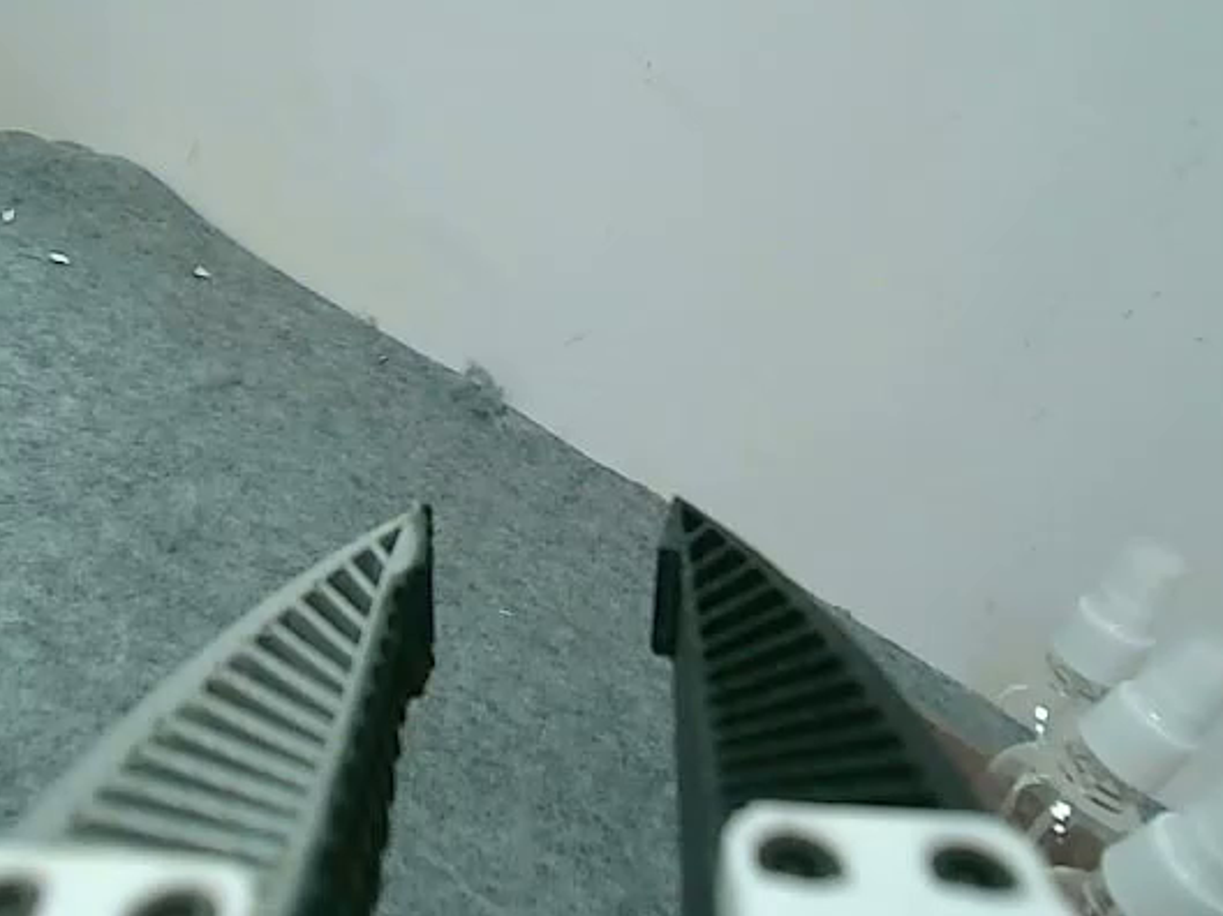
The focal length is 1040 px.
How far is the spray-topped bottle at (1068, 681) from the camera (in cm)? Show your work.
Real span ≈ 8.1 cm
Opposite edges: (992, 774), (1175, 553)
Apparent span = √((1175 - 992)² + (774 - 553)²) = 287 px
Distance = focal length · real span / apparent span = 1040 · 8.1 / 287 = 29.4 cm
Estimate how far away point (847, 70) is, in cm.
43.7
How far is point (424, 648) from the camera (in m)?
0.122
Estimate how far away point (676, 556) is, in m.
0.126
